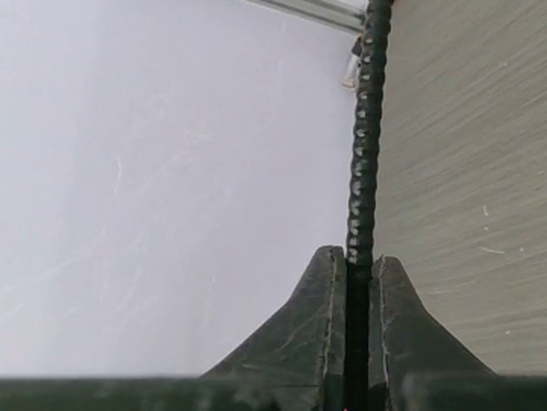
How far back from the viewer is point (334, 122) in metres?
0.964

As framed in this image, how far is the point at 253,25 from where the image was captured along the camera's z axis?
3.124 ft

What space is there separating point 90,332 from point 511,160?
0.497m

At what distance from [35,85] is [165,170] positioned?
0.177 metres

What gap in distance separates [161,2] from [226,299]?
406 mm

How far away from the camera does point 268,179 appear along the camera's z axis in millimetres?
901

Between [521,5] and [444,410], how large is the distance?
0.645 meters

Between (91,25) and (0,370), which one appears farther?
(91,25)

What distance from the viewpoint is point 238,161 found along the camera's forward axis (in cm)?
89.2

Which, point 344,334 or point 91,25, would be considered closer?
point 344,334

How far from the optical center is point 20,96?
0.810 metres

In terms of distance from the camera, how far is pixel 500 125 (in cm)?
60.2

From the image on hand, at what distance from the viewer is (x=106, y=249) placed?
2.631 ft

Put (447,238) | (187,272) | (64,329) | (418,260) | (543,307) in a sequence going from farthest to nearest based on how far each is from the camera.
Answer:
(187,272) → (64,329) → (418,260) → (447,238) → (543,307)

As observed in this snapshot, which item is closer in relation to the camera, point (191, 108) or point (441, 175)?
point (441, 175)

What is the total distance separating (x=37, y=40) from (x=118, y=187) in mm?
201

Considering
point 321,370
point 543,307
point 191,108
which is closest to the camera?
point 321,370

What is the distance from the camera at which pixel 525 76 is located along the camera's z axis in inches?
22.85

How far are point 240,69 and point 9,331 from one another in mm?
439

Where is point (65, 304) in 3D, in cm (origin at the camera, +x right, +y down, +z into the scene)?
(-22.6, 10.9, 77.1)

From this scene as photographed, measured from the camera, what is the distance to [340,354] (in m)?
0.093

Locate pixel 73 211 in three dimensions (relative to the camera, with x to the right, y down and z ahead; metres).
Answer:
(-0.226, 0.007, 0.798)

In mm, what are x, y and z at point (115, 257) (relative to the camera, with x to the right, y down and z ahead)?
(-180, 60, 804)
